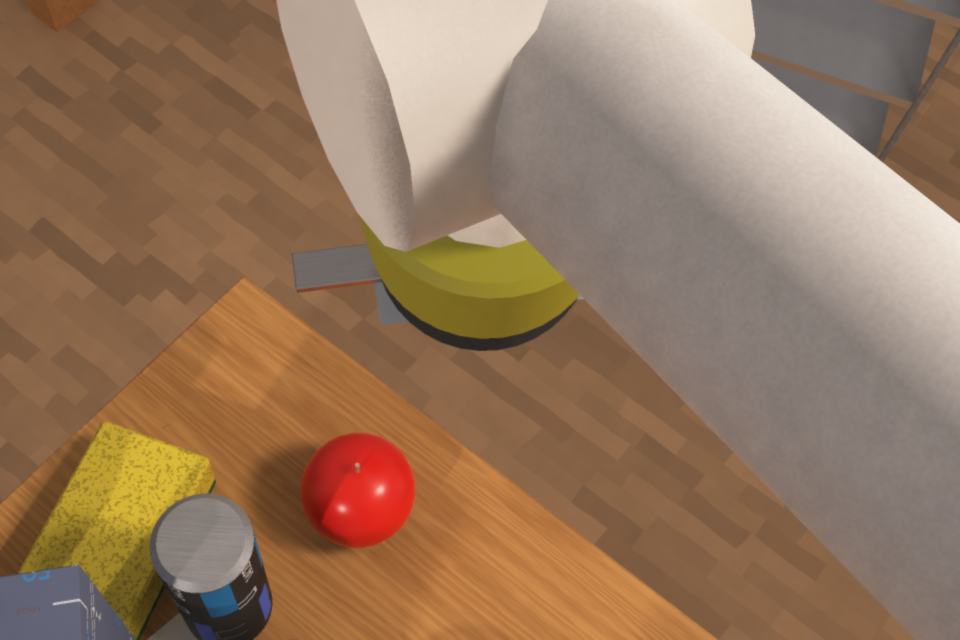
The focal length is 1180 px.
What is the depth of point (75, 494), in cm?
71.2
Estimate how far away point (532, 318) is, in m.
0.321
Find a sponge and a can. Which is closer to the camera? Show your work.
Sponge: pixel (119, 517), depth: about 70.8 cm
Can: pixel (212, 567), depth: about 60.0 cm
Compare the depths: 60.0 < 70.8
Closer: can
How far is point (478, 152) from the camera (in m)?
0.190
